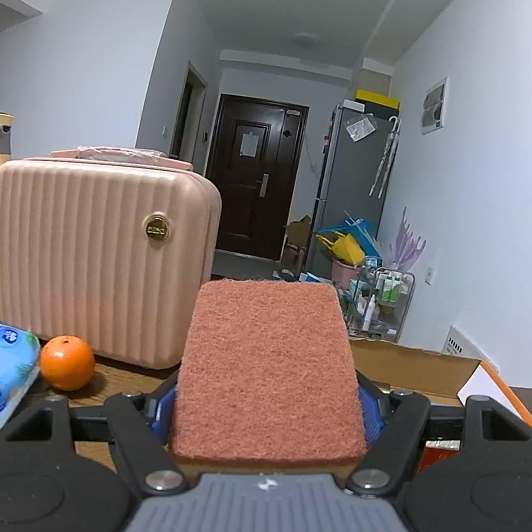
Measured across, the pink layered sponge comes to 64 millimeters.
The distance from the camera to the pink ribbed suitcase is 356 millimeters.
